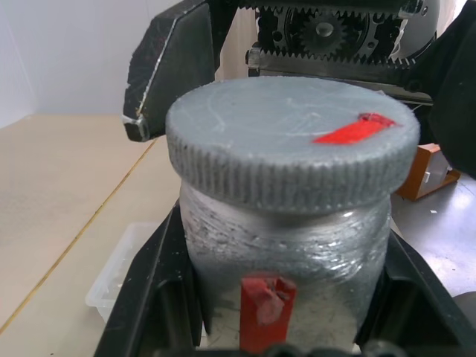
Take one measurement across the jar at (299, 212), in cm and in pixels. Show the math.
Physical size ≈ 4.2 cm
Edges: (181, 211), (389, 214)
Size in pixels = √((389 - 181)² + (214 - 211)²) = 208 px
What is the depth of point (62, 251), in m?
0.33
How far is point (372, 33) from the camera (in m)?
0.10
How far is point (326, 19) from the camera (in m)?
0.10
